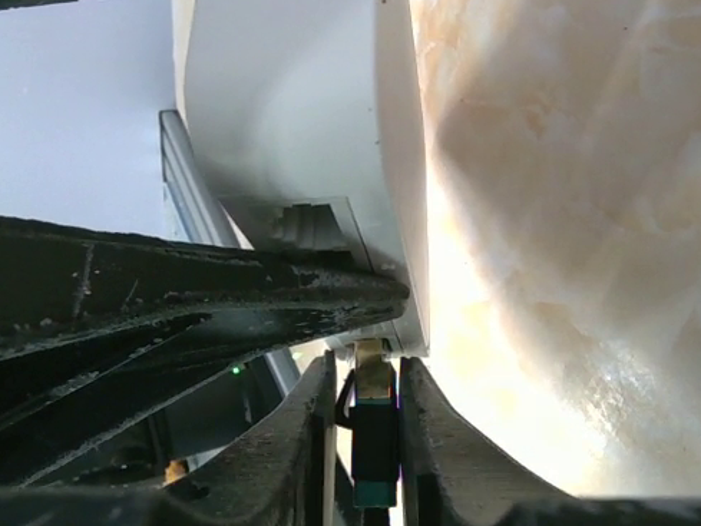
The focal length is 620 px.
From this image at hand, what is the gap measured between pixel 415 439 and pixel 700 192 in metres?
0.066

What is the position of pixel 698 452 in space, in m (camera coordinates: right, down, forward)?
(0.068, 0.037, 0.115)

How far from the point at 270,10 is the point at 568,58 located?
8.2cm

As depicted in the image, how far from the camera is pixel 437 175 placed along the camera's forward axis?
184 mm

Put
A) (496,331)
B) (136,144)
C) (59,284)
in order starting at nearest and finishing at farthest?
(59,284) < (496,331) < (136,144)

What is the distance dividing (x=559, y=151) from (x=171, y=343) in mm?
93

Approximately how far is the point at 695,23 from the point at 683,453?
0.265 ft

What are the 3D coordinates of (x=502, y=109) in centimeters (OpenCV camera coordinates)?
(3.8, -3.8, 15.2)

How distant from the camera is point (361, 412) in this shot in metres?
0.123

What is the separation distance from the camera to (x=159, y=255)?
0.074 m

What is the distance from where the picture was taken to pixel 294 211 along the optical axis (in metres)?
0.086

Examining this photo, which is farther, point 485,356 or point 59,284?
point 485,356

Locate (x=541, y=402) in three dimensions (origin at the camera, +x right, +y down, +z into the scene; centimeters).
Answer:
(5.0, 3.6, 15.8)

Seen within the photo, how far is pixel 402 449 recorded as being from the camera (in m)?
0.120

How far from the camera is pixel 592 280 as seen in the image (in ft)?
0.439

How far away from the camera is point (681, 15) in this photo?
0.104 meters

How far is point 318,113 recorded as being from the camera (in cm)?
7.2

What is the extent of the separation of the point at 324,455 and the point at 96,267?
61 mm

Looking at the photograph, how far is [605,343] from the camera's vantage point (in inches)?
5.25

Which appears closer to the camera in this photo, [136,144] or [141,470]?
[141,470]

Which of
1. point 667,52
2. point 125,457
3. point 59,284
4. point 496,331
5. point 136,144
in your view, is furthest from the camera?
point 136,144

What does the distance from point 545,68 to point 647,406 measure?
7.7cm

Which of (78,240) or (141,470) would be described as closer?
(78,240)
